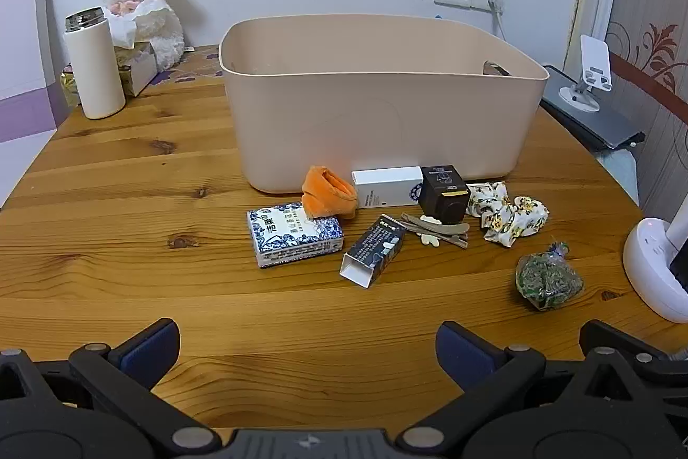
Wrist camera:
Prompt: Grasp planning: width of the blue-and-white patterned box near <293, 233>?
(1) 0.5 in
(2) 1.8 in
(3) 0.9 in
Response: 2

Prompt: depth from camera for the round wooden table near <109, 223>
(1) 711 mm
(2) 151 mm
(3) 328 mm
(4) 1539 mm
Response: 3

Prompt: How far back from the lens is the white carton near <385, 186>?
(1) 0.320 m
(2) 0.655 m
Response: 1

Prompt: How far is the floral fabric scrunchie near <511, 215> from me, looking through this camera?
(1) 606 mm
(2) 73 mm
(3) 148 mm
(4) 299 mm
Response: 4

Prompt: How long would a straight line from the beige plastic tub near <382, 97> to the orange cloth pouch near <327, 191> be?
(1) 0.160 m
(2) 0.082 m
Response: 2

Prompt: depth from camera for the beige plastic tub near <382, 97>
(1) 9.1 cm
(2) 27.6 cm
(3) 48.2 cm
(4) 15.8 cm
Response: 2

